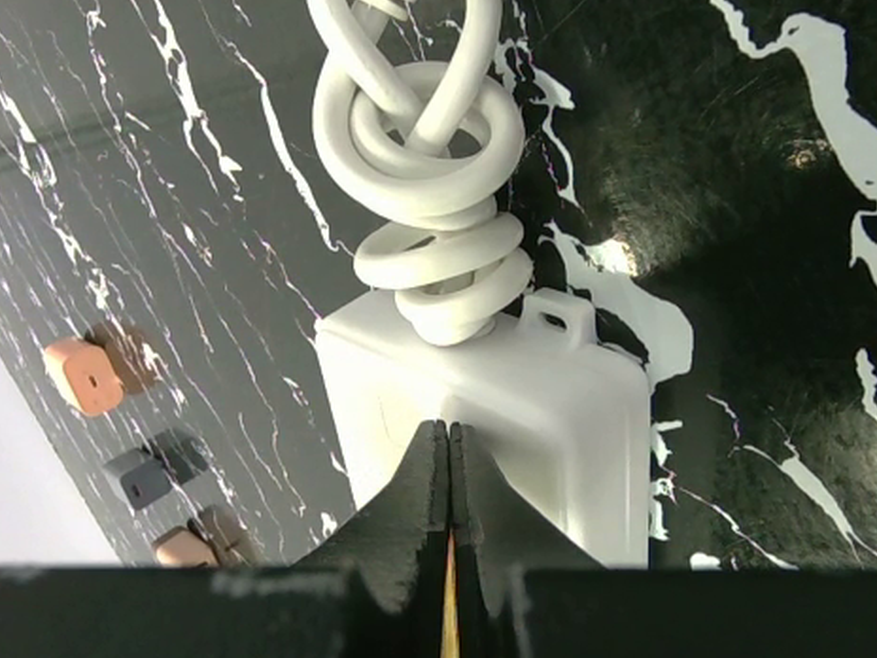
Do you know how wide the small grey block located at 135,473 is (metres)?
0.031 m
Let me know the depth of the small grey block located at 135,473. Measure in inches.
18.7 in
